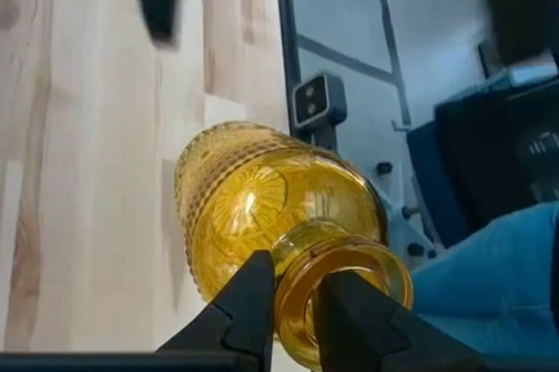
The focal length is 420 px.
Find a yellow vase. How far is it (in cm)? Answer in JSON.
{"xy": [272, 196], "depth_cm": 11.4}
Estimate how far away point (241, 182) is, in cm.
11.9
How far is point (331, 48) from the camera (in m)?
1.967
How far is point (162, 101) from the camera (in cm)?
34.0
